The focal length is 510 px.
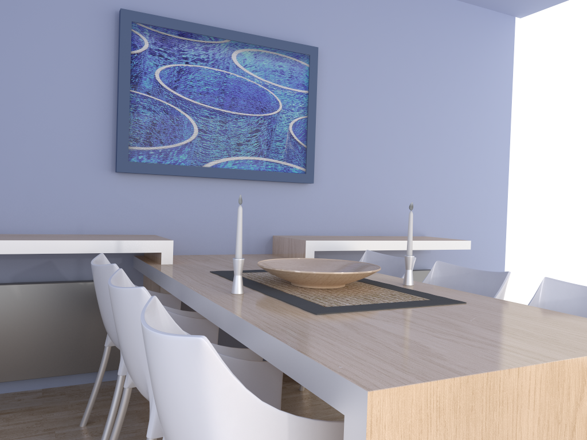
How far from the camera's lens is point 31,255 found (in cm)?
271

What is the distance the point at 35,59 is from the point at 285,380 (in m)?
2.26

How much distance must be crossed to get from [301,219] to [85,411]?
174 centimetres

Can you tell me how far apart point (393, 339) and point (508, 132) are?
3610 millimetres

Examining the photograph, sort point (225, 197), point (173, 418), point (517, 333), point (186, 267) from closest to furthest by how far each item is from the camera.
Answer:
point (173, 418) < point (517, 333) < point (186, 267) < point (225, 197)

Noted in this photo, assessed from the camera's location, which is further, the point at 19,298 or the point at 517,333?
the point at 19,298

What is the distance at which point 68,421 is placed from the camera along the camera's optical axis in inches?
92.7

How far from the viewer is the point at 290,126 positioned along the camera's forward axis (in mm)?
3295

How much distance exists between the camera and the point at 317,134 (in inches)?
137

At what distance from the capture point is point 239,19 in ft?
10.5

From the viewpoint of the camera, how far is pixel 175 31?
2.94 m

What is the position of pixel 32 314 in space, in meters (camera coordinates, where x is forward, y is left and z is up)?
(2.65, 1.36, -0.49)

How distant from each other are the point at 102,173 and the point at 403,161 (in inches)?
83.8

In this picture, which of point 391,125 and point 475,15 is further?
point 475,15

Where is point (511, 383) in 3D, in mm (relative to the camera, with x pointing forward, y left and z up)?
(1018, -436, -328)

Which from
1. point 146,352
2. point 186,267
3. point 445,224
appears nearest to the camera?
point 146,352

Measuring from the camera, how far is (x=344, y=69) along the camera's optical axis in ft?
11.6

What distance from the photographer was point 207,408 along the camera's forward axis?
0.92 metres

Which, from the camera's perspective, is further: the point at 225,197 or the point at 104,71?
the point at 225,197

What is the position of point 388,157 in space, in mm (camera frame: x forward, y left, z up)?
(3745, -703, 462)

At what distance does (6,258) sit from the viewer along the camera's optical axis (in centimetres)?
266

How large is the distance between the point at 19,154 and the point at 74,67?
556 millimetres

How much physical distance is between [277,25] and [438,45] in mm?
1369
